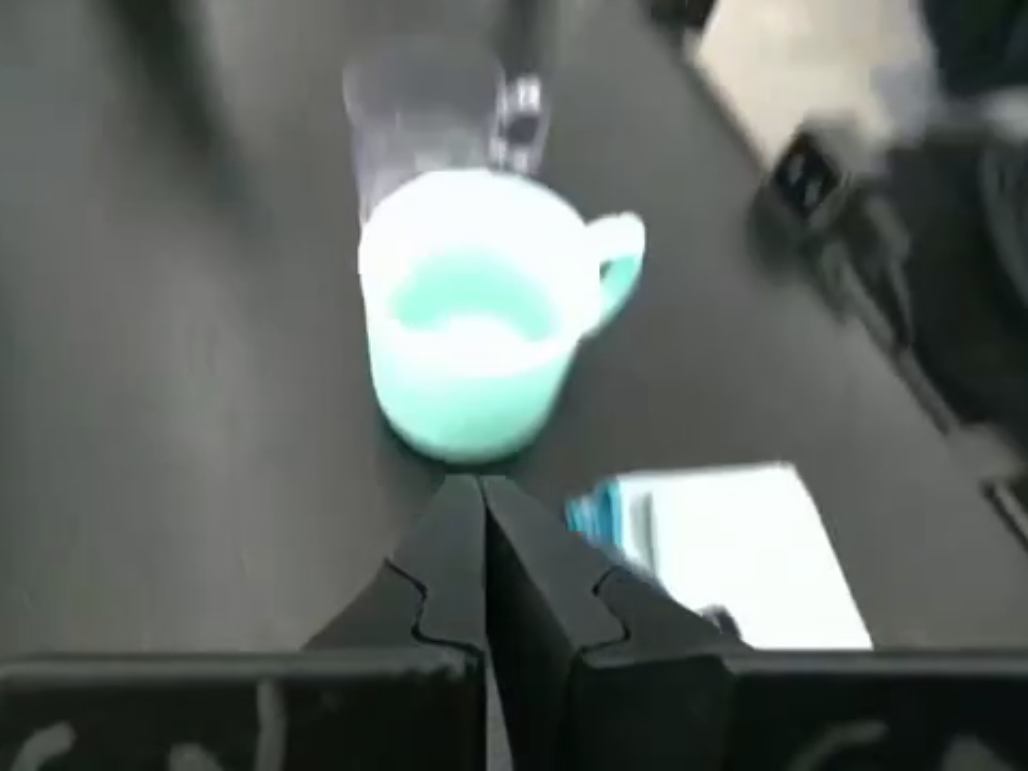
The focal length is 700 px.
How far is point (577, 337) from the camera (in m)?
0.24
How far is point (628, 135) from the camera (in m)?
0.43
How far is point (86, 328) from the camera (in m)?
0.34
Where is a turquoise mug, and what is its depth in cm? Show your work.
Position in the image: (493, 277)
Edge pixels: (360, 277), (575, 350)
Size in pixels = sqrt((575 - 360)^2 + (350 - 277)^2) = 227 px
True size ≈ 8.1 cm
Distance = focal length * true size / size in pixels = 700 * 8.1 / 227 = 25.0 cm
